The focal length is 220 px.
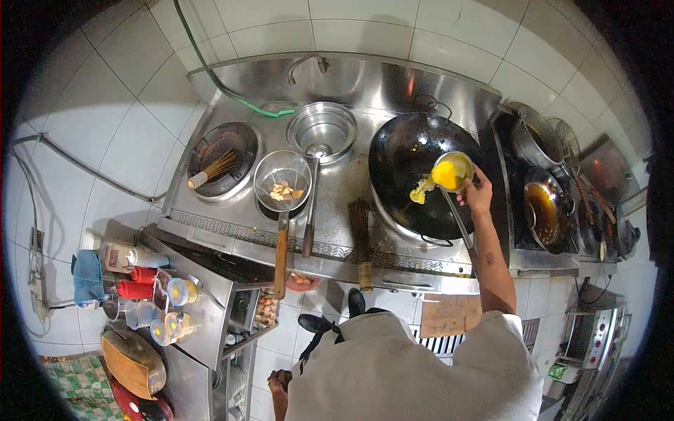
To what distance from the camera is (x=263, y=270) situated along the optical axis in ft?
3.378

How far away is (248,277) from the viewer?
100.1cm

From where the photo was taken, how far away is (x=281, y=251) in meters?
0.634

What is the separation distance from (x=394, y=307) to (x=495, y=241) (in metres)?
1.160

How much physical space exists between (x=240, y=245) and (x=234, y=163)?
363 mm

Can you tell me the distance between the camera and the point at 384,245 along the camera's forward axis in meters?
0.758

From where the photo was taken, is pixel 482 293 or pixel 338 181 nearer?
pixel 482 293

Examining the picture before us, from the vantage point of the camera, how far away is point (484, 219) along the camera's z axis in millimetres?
400

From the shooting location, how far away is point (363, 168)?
2.865 ft

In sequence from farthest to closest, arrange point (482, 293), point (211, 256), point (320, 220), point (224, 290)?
1. point (211, 256)
2. point (320, 220)
3. point (224, 290)
4. point (482, 293)

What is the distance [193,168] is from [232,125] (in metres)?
0.287

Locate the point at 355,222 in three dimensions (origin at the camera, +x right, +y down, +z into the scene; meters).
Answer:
(0.071, 0.039, 0.770)

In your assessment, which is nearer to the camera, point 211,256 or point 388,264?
point 388,264

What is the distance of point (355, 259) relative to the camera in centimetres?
75.6

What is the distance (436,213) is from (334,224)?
379 millimetres

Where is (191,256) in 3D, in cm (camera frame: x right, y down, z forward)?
(-69.7, 21.8, 85.6)

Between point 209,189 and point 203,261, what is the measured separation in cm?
35.7

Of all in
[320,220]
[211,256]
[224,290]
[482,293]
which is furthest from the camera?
[211,256]

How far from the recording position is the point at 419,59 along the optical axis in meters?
0.687

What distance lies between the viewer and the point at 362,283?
0.643 m

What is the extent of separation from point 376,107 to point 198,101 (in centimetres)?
102.8

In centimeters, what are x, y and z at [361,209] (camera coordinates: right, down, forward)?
(9.4, -0.7, 77.1)

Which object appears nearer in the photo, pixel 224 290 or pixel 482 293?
pixel 482 293
